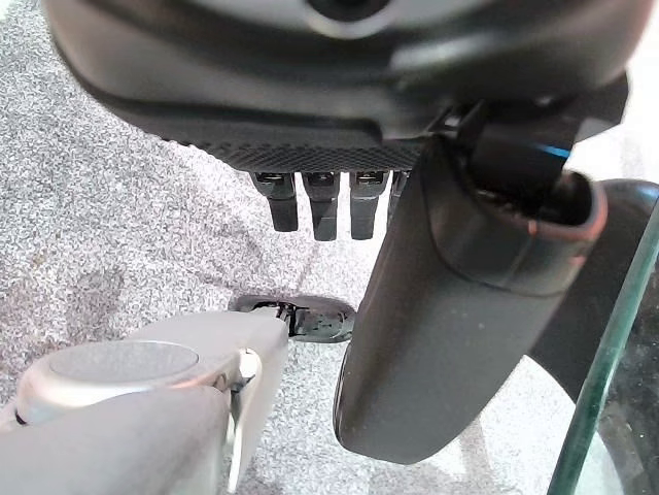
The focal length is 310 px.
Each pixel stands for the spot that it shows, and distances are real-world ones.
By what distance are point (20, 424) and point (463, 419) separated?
0.16 m

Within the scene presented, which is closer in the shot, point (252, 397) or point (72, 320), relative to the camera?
point (252, 397)

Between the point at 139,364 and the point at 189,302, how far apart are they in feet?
1.00

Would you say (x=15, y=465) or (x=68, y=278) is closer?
(x=15, y=465)

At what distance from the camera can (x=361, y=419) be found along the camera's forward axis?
8.1cm

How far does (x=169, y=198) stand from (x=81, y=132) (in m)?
0.15

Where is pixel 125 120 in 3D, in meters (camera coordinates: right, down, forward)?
(-0.040, -0.026, 0.057)

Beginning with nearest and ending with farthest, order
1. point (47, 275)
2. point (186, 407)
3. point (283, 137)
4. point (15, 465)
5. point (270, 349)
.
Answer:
1. point (283, 137)
2. point (15, 465)
3. point (186, 407)
4. point (270, 349)
5. point (47, 275)

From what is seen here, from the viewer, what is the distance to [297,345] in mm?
463

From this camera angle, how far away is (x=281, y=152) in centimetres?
8.2

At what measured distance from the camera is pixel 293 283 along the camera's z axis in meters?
0.47

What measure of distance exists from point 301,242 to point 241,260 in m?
0.09

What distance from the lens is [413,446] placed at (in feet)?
0.28

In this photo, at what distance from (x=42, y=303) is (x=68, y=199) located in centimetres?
14.0

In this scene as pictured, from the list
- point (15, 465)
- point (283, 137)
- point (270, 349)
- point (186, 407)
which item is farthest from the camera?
point (270, 349)

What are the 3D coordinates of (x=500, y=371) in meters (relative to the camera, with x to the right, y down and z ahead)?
(0.032, 0.022, 0.064)

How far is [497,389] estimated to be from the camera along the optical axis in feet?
0.22

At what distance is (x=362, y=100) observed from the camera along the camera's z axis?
5.0cm

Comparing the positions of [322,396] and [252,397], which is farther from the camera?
[322,396]

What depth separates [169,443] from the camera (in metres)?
0.11

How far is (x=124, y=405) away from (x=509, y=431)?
0.57 meters

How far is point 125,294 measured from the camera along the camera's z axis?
423 mm

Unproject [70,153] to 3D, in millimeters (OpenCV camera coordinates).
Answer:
(-376, -151, 429)
